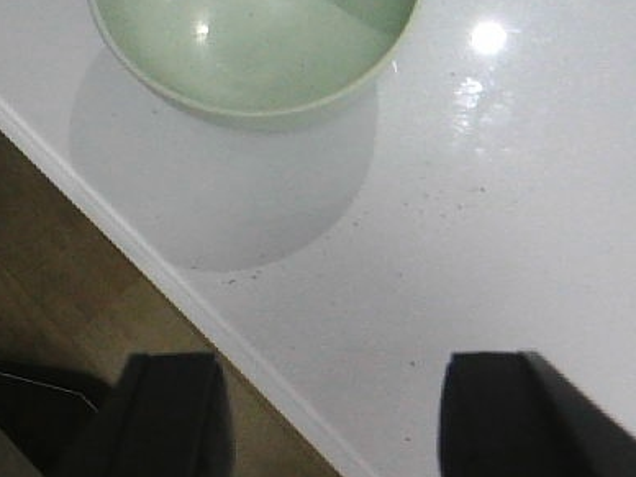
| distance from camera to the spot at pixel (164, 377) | 10.5 cm |
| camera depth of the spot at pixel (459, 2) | 38.3 cm |
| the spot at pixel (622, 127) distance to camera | 36.6 cm |
